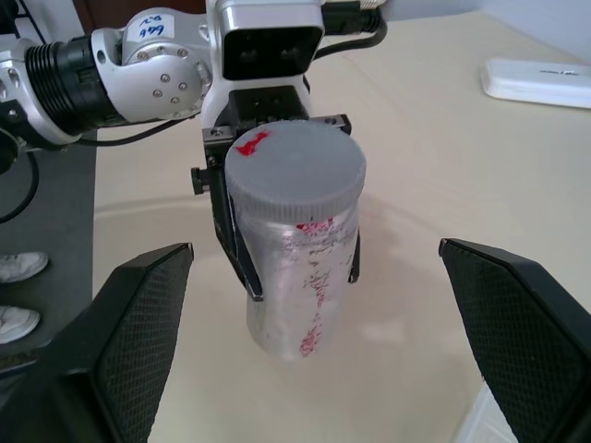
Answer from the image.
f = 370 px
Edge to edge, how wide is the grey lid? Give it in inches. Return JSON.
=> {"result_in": 1.9}
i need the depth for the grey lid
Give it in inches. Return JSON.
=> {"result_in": 4.9}
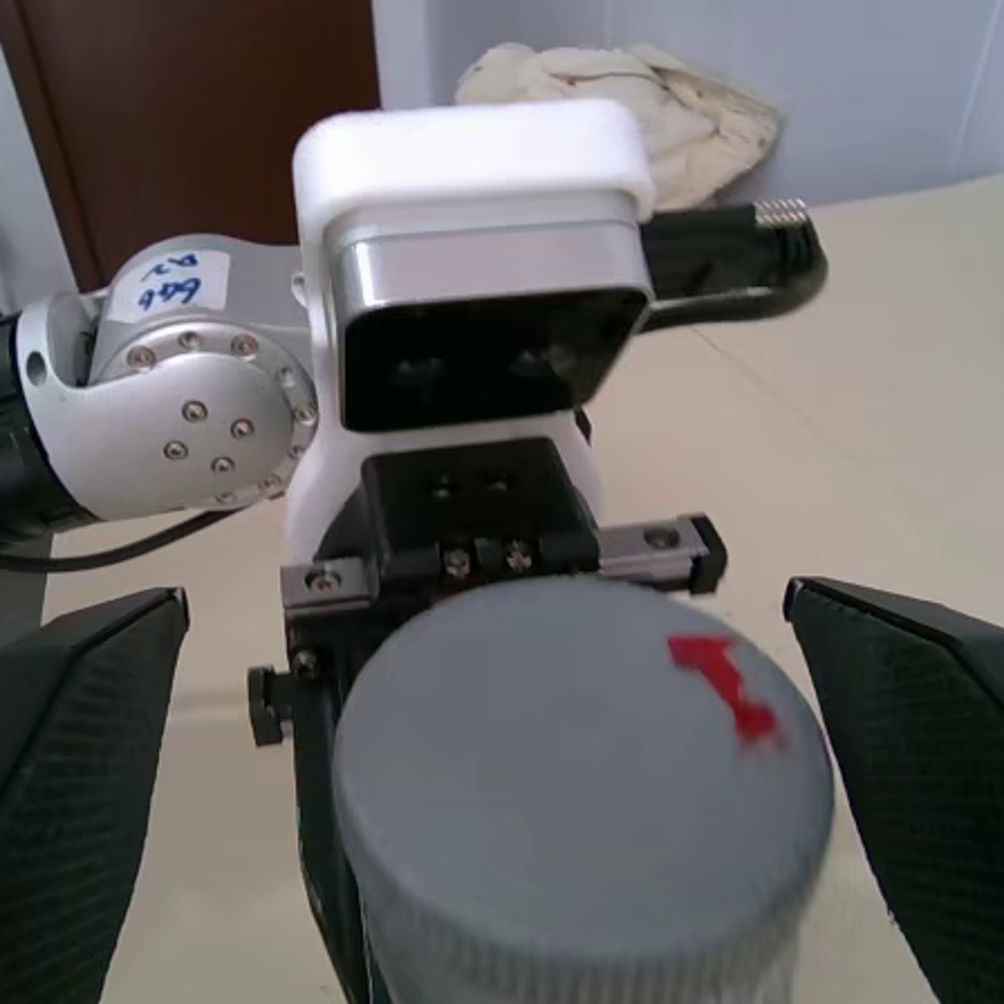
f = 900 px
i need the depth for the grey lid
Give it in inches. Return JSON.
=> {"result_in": 2.9}
